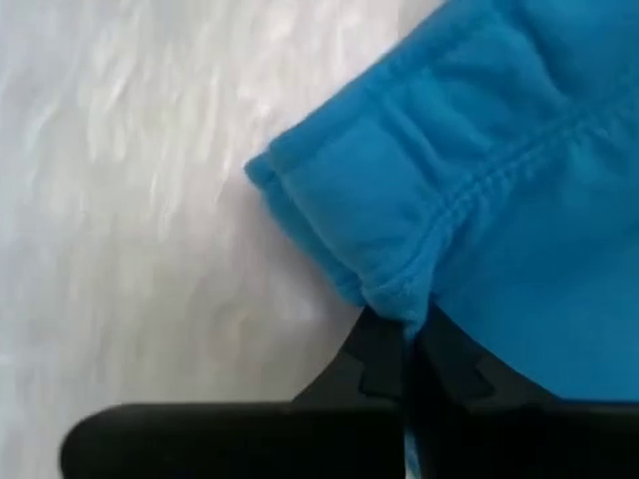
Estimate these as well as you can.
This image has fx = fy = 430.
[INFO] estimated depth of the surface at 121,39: 0.108 m
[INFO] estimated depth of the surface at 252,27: 0.112 m
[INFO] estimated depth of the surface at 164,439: 0.037 m
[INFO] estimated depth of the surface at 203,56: 0.109 m
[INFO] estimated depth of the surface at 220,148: 0.106 m
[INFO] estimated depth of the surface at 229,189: 0.105 m
